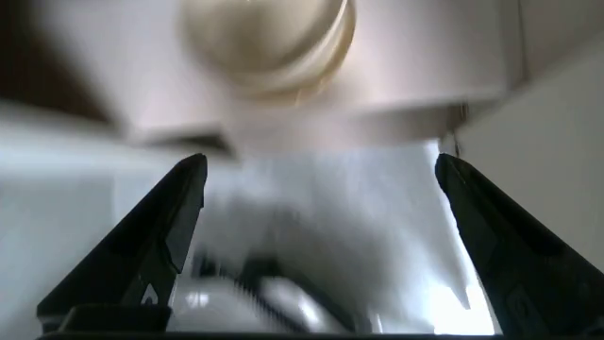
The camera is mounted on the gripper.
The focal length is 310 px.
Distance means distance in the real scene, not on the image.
Distance (pixel <255, 221>, pixel <427, 255>):
0.375 m
closer: pixel <83, 73> or pixel <427, 255>:
Pixel <83, 73>
3D distance between pixel <271, 41> and pixel <408, 183>:
0.461 m
pixel <224, 219> to pixel <112, 18> dist:
0.470 m
farther target (pixel <112, 18>, pixel <224, 219>):
Pixel <224, 219>
pixel <255, 221> or pixel <271, 41> farther away:
Pixel <255, 221>
pixel <408, 183> distance to camera:
0.639 m
